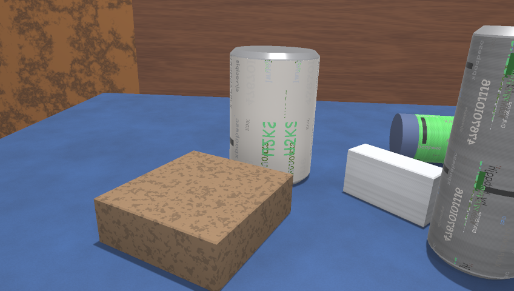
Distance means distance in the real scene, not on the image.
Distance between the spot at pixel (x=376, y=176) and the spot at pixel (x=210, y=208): 5 in
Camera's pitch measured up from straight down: 70°
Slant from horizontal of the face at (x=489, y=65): 90°
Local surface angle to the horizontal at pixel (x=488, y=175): 90°
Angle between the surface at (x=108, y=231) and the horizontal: 90°
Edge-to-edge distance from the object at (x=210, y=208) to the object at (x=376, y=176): 2 in
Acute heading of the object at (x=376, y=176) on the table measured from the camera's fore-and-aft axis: 41°
